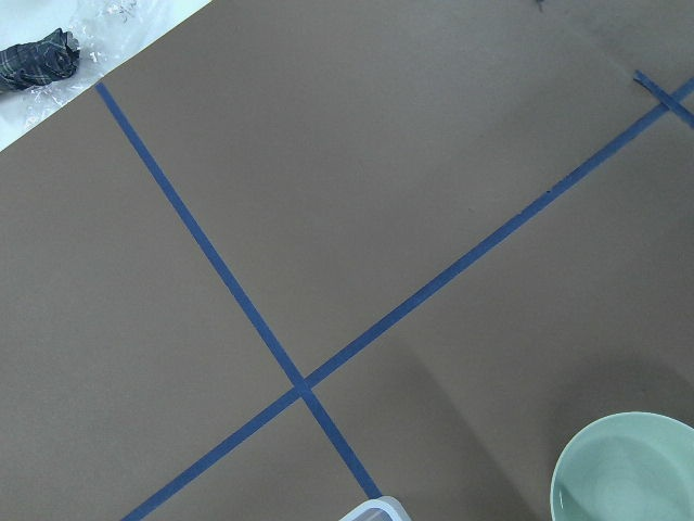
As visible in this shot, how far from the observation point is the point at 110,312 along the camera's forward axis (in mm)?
457

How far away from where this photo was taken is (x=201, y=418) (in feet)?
1.365

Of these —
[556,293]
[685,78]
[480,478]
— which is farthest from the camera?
[685,78]

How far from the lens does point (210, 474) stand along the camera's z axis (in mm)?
402

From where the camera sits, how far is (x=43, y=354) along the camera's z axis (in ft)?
1.492

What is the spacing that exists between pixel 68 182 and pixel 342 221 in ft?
0.932

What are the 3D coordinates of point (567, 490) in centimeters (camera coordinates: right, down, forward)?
(15.7, 16.1, 35.8)

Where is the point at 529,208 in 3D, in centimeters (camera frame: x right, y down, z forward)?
(15.3, -4.6, 42.5)

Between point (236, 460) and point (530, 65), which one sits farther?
point (530, 65)

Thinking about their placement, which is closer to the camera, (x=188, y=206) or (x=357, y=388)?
(x=357, y=388)

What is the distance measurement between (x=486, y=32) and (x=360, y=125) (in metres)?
0.152

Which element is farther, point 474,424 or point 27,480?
point 27,480

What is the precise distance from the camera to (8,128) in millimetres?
667

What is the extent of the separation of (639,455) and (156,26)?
2.355ft

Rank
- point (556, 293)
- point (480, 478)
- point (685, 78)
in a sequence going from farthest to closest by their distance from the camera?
point (685, 78)
point (556, 293)
point (480, 478)

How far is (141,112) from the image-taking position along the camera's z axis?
1.694 ft

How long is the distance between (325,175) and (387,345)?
0.544ft

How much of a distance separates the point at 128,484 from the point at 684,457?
0.417 meters

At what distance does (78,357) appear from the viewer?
1.473 feet

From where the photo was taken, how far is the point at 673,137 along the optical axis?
42.3cm

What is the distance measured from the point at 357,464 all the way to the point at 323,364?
0.265 ft

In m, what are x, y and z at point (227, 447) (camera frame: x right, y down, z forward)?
(-0.097, 0.148, 0.406)

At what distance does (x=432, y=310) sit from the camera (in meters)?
0.412
